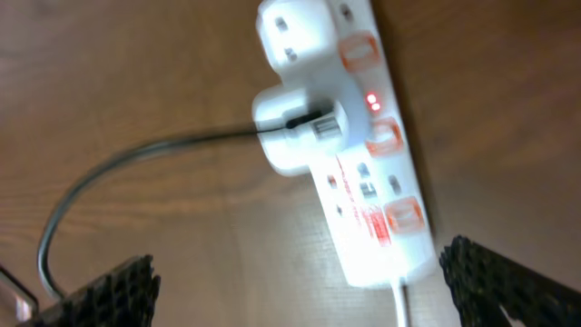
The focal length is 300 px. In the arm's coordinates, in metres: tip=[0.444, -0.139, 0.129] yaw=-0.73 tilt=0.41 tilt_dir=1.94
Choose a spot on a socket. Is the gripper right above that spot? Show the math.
Socket: at (363, 173)
Spot straight below the gripper: (349, 176)
Gap right in the image ≈ 0.009 m
Gap up in the image ≈ 0.003 m
Image right, in the arm's axes = (cos(yaw), sin(yaw)) = (cos(-0.73), sin(-0.73)) = (0.745, -0.667)
Image up, in the arm's axes = (-sin(yaw), cos(yaw)) = (0.667, 0.745)
Move = gap right × image right + gap up × image up = 0.009 × (0.745, -0.667) + 0.003 × (0.667, 0.745) = (0.009, -0.004) m
New position = tip + move = (0.444, -0.139) + (0.009, -0.004) = (0.453, -0.143) m
Distance to move = √(0.009² + (-0.004)²) = 0.010 m
Lined up (within 0.02 m)? 0.010 < 0.02, so yes
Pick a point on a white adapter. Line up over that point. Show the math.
White adapter: at (295, 127)
Spot straight below the gripper: (349, 176)
Gap right in the image ≈ -0.025 m
Gap up in the image ≈ 0.035 m
Image right, in the arm's axes = (cos(yaw), sin(yaw)) = (cos(-0.73), sin(-0.73)) = (0.745, -0.667)
Image up, in the arm's axes = (-sin(yaw), cos(yaw)) = (0.667, 0.745)
Move = gap right × image right + gap up × image up = -0.025 × (0.745, -0.667) + 0.035 × (0.667, 0.745) = (0.005, 0.043) m
New position = tip + move = (0.444, -0.139) + (0.005, 0.043) = (0.449, -0.096) m
Distance to move = √(0.005² + 0.043²) = 0.043 m
Lined up before the move (within 0.02 m)? 0.043 ≥ 0.02, so no
